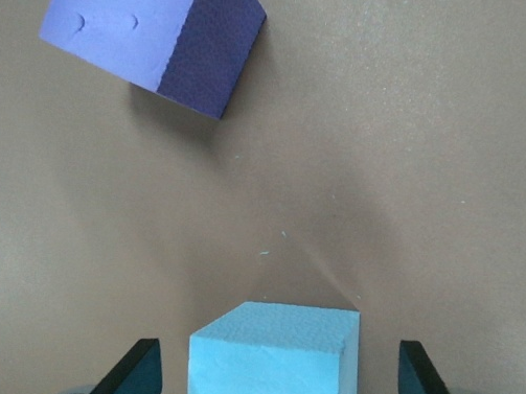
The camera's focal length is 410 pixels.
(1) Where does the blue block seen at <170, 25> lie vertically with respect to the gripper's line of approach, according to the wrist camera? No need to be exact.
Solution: Offset is 13 centimeters up.
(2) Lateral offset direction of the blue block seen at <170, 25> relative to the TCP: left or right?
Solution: Confirmed: left.
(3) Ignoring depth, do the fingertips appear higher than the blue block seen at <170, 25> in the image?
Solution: No.
